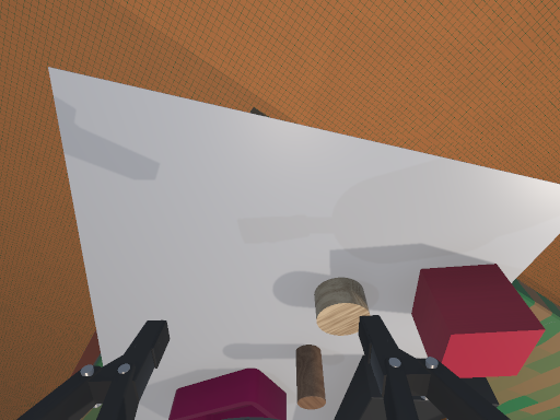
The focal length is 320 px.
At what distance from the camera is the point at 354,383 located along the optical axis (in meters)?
0.348

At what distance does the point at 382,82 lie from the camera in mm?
832

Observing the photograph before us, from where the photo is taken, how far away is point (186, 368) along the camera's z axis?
35.2 cm

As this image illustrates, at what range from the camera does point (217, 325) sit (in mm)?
305

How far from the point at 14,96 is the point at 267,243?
100.2cm

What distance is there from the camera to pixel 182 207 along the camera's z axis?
0.735 ft

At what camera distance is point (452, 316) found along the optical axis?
0.720ft

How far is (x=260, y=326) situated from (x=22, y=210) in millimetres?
1174

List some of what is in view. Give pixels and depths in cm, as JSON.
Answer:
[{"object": "cylinder", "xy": [310, 377], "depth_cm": 29.5}, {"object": "block", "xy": [474, 321], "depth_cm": 21.5}, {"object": "tray", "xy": [229, 396], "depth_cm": 33.6}]

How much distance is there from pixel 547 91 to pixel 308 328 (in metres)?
0.961

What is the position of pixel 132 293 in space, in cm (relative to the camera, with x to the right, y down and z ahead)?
(-12.9, 7.3, 27.9)

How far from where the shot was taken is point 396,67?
0.810 m

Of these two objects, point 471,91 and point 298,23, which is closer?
point 298,23

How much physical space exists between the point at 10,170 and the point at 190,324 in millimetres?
1057

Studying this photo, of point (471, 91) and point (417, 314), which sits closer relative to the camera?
point (417, 314)

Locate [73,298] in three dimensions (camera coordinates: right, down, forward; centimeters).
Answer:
(-88.1, 37.6, 136.3)

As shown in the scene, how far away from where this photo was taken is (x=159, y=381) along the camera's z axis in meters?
0.370

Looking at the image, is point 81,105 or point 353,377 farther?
point 353,377
